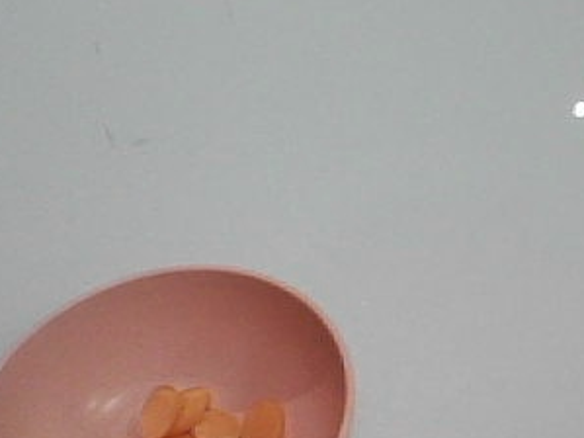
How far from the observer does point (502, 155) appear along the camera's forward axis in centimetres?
49.5

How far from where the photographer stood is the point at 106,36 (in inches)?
24.94

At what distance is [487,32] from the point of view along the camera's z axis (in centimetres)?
58.0

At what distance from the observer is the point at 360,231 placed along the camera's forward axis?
468 millimetres

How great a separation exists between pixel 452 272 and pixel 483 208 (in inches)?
1.86

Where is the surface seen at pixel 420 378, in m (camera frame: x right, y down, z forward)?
(0.053, 0.066, 0.394)

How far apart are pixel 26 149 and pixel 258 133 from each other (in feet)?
0.42

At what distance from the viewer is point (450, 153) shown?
0.50 metres

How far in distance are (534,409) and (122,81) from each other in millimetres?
334

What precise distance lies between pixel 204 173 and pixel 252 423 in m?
0.18

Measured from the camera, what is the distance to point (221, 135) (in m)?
0.54

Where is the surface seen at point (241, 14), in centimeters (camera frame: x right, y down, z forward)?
(-3.2, -13.0, 63.2)

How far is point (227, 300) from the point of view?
1.243ft

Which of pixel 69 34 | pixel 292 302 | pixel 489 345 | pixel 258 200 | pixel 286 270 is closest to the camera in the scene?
pixel 292 302

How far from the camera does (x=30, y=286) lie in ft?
1.55

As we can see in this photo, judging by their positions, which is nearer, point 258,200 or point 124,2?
point 258,200

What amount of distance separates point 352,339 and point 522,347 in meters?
0.07

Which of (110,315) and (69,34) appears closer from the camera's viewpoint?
(110,315)

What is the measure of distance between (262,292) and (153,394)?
61 mm

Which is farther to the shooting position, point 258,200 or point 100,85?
point 100,85

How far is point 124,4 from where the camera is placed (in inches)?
25.97

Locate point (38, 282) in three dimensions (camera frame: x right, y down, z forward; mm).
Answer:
(-120, 31, 474)

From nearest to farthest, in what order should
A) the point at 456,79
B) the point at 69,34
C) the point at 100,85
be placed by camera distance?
1. the point at 456,79
2. the point at 100,85
3. the point at 69,34
